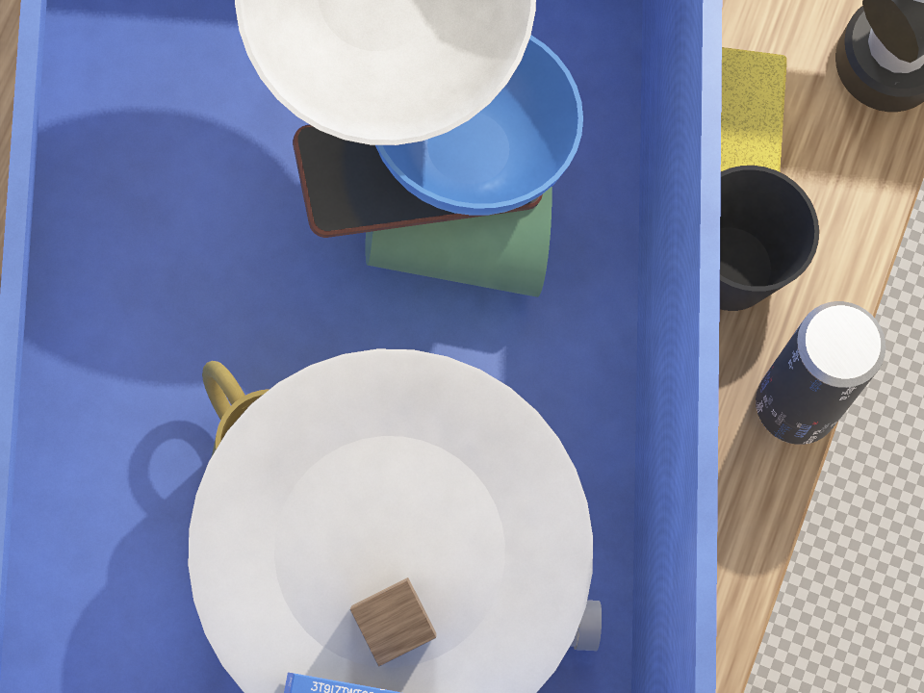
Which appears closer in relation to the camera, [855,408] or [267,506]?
[267,506]

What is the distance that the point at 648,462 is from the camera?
86.56 inches

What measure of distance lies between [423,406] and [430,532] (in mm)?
73

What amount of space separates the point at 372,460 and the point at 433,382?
5.8 cm

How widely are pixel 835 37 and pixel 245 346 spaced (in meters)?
0.437

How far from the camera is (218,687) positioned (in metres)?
2.177

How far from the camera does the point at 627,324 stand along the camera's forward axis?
2.275 m

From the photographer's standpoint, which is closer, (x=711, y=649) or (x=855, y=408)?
(x=711, y=649)

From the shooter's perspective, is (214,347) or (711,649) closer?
(711,649)

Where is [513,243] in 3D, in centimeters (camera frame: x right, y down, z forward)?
(3.1, -6.2, 220.2)

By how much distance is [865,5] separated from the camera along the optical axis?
225.8 centimetres

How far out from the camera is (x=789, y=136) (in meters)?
2.329

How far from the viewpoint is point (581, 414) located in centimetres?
225.4

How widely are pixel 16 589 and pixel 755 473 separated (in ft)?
1.503

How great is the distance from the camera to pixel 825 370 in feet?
7.028

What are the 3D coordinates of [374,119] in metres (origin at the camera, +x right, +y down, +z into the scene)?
(-0.051, -0.132, 2.124)

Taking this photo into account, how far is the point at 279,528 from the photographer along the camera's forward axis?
6.943ft
